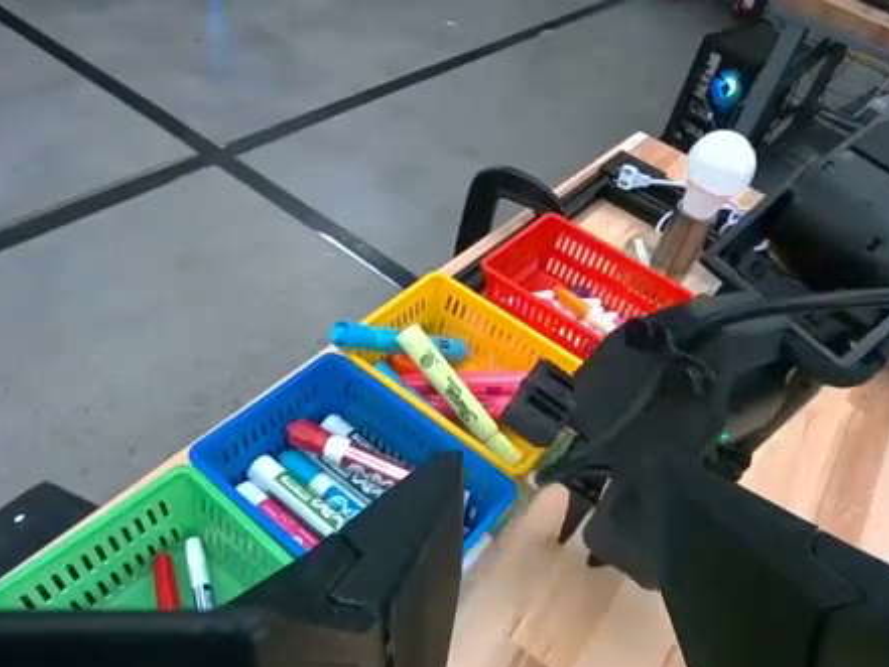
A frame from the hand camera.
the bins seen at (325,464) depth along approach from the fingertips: 269 millimetres
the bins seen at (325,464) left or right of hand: left
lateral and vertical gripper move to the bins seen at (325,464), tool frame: 121 millimetres to the left; 142 millimetres down
